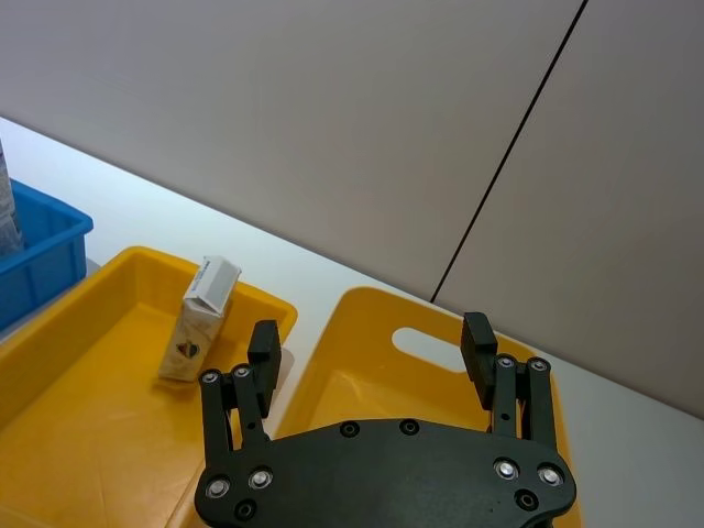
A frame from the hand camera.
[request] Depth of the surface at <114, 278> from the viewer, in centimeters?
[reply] roughly 39.6 cm
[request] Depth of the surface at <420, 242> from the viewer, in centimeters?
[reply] roughly 58.1 cm
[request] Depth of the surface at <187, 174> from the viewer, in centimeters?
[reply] roughly 61.5 cm
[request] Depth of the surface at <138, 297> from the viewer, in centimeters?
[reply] roughly 44.3 cm
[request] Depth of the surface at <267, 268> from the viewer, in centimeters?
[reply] roughly 55.7 cm
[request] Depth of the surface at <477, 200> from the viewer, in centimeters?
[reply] roughly 52.7 cm
